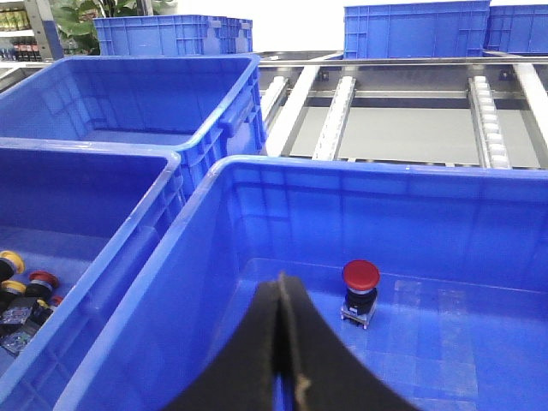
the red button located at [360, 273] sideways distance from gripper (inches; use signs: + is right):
3.5
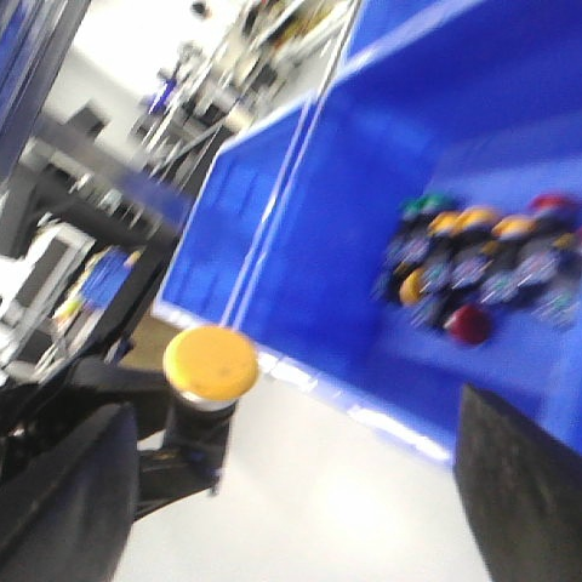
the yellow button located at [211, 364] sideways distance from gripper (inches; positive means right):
-1.3
